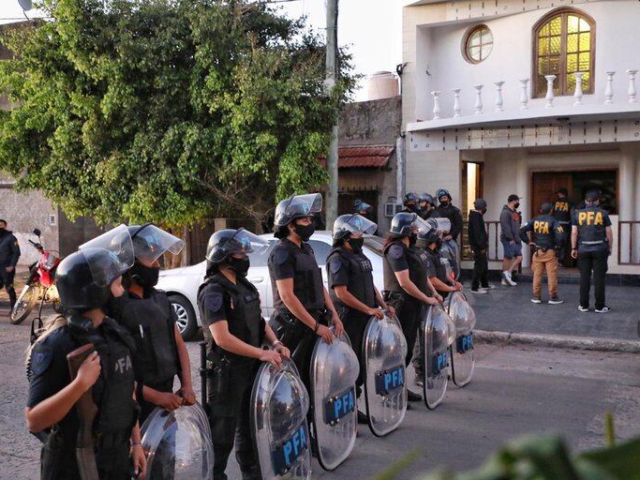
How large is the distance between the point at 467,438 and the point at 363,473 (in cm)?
107

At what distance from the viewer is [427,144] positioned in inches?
573

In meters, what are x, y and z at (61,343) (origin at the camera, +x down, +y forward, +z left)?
(0.38, 2.61, 0.96)

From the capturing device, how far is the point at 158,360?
340 cm

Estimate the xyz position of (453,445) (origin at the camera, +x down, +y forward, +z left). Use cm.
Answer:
(148, 503, -97)

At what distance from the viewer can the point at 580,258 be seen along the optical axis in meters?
10.3

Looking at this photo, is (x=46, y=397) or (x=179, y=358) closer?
(x=46, y=397)

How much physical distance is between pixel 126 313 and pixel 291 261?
1.69 meters

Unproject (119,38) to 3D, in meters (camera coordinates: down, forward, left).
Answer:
(-3.27, 11.39, 3.26)

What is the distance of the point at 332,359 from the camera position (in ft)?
14.8

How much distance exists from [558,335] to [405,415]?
3.84m

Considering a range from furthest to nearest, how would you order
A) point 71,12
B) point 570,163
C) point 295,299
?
point 570,163 → point 71,12 → point 295,299

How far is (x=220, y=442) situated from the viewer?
3.86 m

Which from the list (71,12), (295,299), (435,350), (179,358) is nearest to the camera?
(179,358)

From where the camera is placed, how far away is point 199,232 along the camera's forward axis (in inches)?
580

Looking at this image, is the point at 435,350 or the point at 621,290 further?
the point at 621,290

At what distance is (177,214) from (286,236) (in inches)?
277

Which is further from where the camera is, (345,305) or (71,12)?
(71,12)

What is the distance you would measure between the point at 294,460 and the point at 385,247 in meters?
2.79

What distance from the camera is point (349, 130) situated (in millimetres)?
15705

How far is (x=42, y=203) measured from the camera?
1705 cm

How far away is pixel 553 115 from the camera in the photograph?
41.9 feet

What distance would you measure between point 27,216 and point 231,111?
27.3ft
